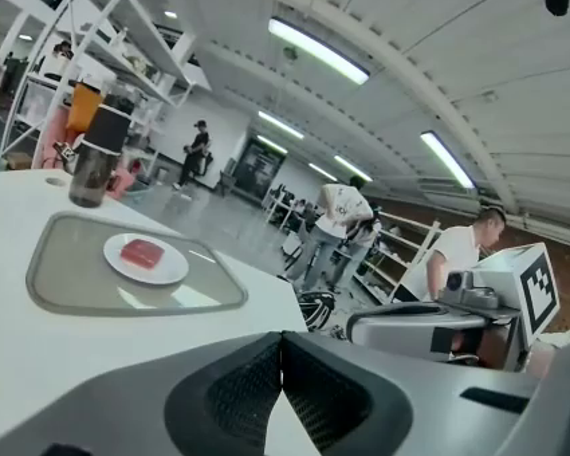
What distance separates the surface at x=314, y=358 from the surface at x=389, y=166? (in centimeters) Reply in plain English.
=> The surface at x=314, y=358 and the surface at x=389, y=166 sit about 503.1 cm from each other.
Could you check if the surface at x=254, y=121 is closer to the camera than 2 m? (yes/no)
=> No
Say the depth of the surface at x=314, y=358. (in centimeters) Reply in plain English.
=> From where the picture was taken, the surface at x=314, y=358 is about 7.6 cm away.
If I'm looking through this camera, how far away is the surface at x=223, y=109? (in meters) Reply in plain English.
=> The camera is separated from the surface at x=223, y=109 by 4.567 m.
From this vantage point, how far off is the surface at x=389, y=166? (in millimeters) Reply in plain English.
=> Along the camera's viewing axis, the surface at x=389, y=166 is 4265 mm out.
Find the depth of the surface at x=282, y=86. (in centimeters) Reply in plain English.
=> The distance between the lens and the surface at x=282, y=86 is 322.0 cm.
